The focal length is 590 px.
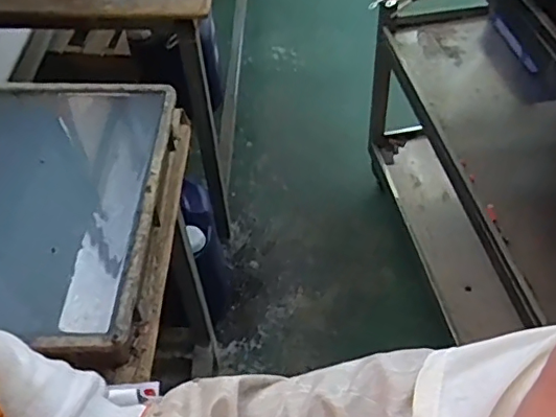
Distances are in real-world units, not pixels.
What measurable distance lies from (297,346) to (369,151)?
0.678 metres

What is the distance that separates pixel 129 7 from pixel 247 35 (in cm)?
128.6

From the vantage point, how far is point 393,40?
4.922 ft

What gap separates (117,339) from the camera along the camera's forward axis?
0.631 meters

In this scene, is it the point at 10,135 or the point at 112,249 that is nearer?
the point at 112,249

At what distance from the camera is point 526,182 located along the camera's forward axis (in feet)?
3.645

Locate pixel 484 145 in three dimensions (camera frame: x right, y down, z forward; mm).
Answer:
(450, -135, 1253)

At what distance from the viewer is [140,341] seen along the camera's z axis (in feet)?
2.359

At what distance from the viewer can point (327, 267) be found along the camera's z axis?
1.716m

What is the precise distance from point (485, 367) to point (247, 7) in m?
2.261

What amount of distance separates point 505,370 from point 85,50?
2.126 m

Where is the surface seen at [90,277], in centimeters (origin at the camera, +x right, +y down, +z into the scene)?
(-21.5, 8.1, 70.1)

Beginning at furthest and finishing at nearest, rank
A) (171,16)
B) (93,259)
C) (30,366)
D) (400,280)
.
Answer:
(400,280), (171,16), (93,259), (30,366)

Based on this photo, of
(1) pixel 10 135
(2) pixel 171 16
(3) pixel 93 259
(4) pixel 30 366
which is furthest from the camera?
(2) pixel 171 16

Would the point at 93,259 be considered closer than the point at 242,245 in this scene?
Yes

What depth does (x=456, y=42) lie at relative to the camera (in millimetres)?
1517

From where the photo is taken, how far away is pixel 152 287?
766 millimetres

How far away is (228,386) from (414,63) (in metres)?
1.171

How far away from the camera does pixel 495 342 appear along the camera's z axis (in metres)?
0.379

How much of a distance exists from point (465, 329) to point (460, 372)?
1082 mm

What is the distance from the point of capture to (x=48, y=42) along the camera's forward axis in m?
2.208

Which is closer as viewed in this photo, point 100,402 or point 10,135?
point 100,402

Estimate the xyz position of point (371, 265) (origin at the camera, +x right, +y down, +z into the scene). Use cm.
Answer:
(27.6, 17.0, 170.0)
